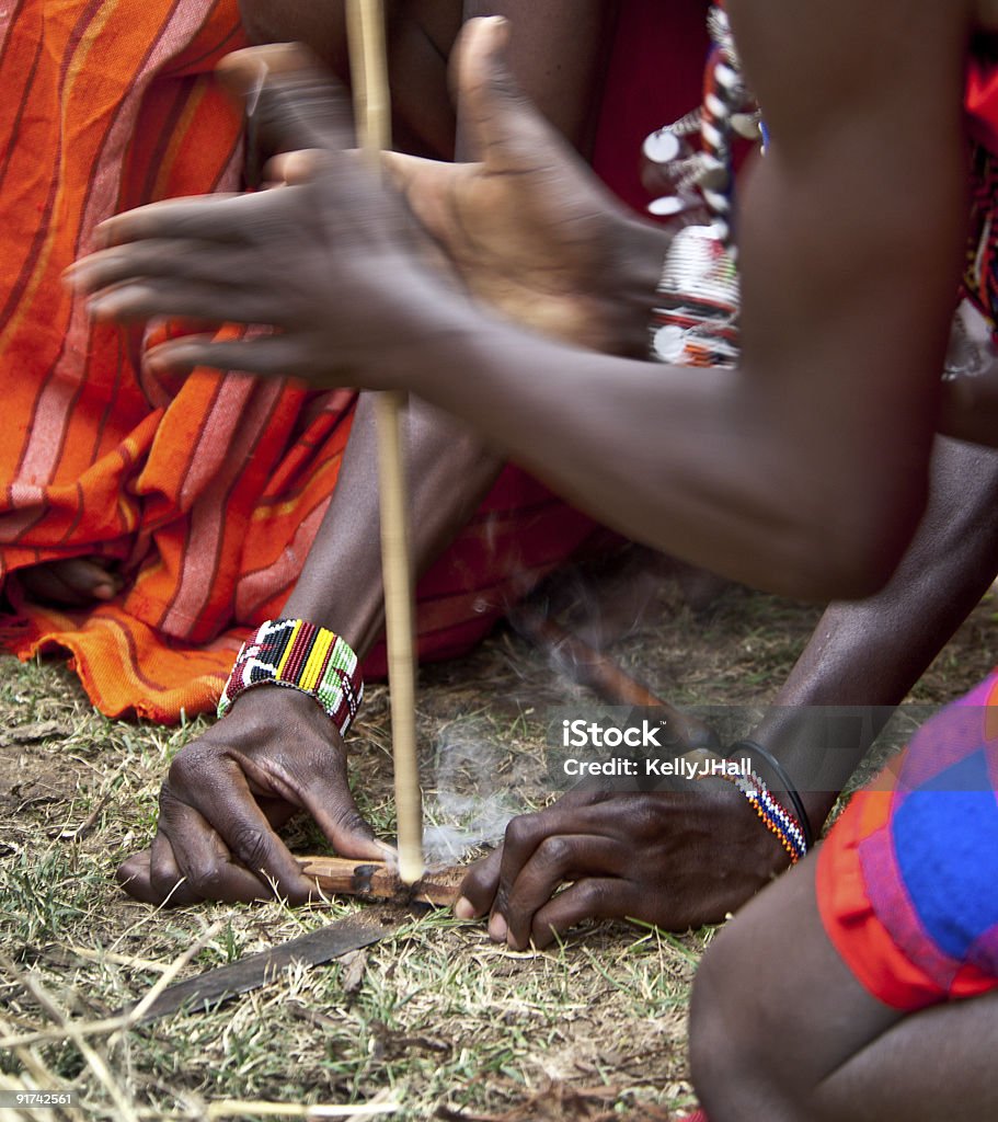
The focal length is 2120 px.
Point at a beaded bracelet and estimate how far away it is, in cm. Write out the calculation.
Position in the image: (299, 667)
Endpoints: (239, 654), (363, 683)
Span in pixels = sqrt((363 - 239)^2 + (683 - 654)^2) = 127 px
Actual span: about 7.1 cm
Distance = focal length * actual span / span in pixels = 2120 * 7.1 / 127 = 118.5 cm
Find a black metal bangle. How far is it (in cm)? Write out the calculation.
Position in the image: (782, 781)
Endpoints: (746, 739), (813, 844)
Span in pixels = sqrt((813 - 746)^2 + (844 - 739)^2) = 125 px
Actual span: about 6.4 cm
Distance = focal length * actual span / span in pixels = 2120 * 6.4 / 125 = 108.5 cm
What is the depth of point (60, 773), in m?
1.25
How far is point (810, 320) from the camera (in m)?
0.80
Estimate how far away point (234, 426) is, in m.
1.40
